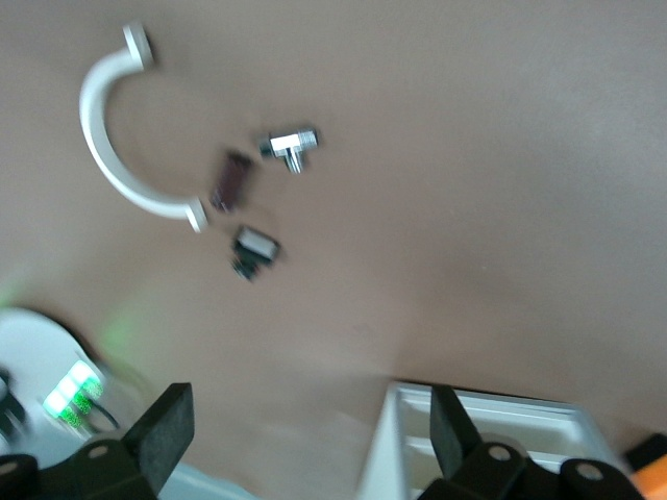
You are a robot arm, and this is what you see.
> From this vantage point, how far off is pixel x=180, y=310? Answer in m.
0.556 m.
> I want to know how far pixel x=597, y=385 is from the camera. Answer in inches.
22.2 in.
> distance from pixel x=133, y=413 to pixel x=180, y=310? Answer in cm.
28.1 cm.
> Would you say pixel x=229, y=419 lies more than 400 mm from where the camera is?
Yep.
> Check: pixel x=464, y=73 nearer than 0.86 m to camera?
Yep.
